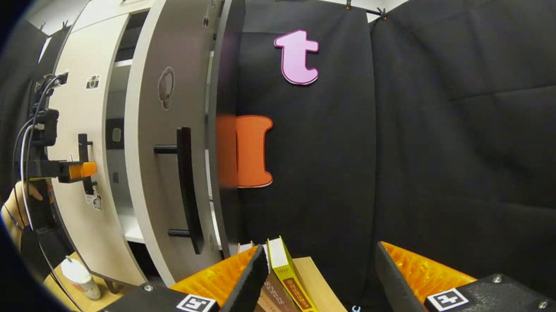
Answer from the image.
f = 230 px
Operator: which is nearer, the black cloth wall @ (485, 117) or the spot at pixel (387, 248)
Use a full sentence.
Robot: Checking the black cloth wall @ (485, 117) against the spot at pixel (387, 248), the one with less depth is the spot at pixel (387, 248).
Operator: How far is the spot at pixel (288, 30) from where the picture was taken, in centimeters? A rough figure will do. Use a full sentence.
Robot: The distance from the camera to the spot at pixel (288, 30) is 75 centimeters.
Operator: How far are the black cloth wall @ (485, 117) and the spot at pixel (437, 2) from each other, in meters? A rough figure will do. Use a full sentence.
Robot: The straight-line distance between the black cloth wall @ (485, 117) and the spot at pixel (437, 2) is 0.52 meters.
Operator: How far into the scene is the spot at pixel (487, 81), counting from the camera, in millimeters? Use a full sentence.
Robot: The z-distance from the camera to the spot at pixel (487, 81) is 375 millimeters.
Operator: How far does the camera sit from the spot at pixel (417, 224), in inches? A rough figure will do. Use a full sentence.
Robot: The camera sees the spot at pixel (417, 224) at a depth of 27 inches.
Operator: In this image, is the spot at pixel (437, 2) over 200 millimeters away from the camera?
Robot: yes
